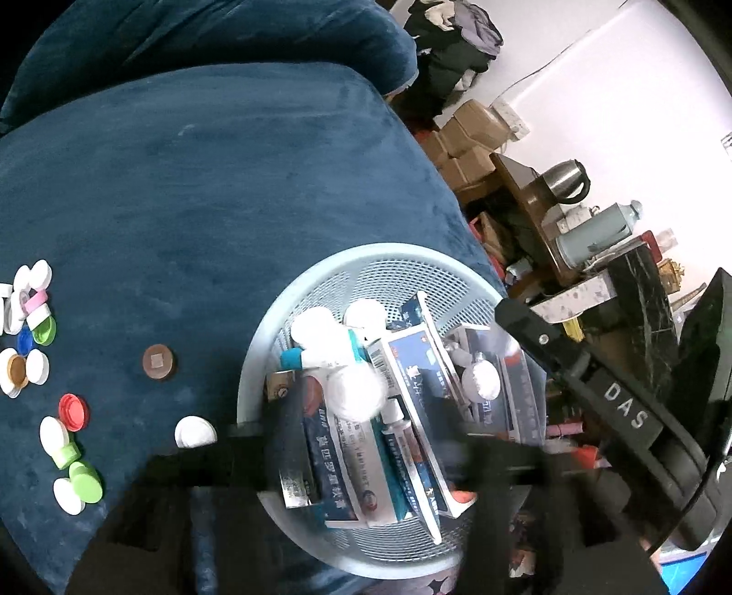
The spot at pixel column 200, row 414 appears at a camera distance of 7 in.
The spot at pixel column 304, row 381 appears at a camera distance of 6 in.
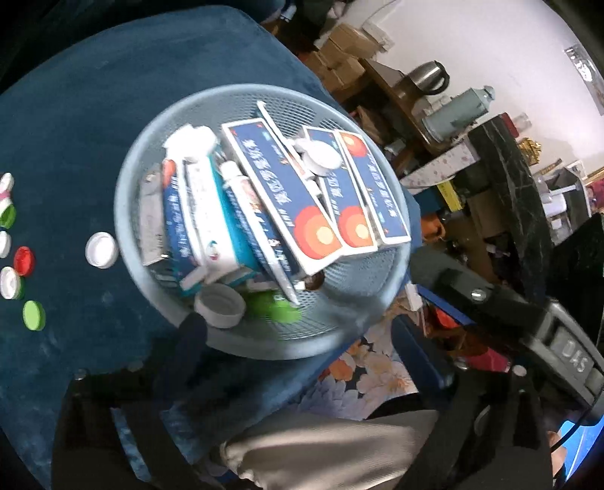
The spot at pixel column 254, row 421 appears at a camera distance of 7 in.
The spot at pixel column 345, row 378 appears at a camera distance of 32 in.
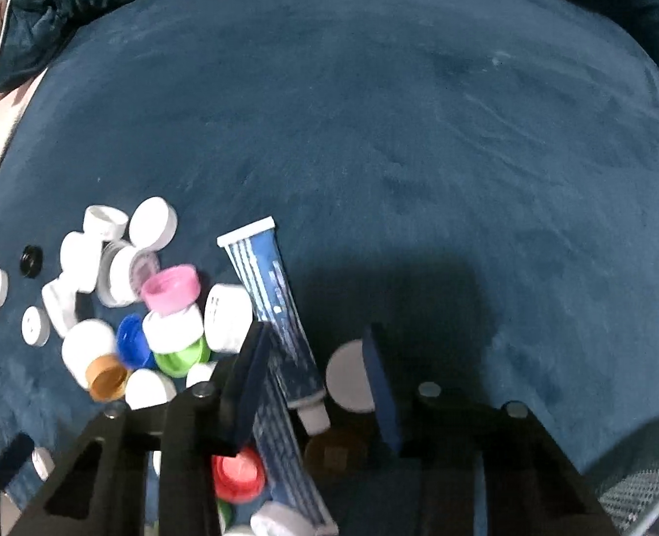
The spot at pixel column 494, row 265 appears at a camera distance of 5 in.
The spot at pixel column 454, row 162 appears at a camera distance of 5 in.
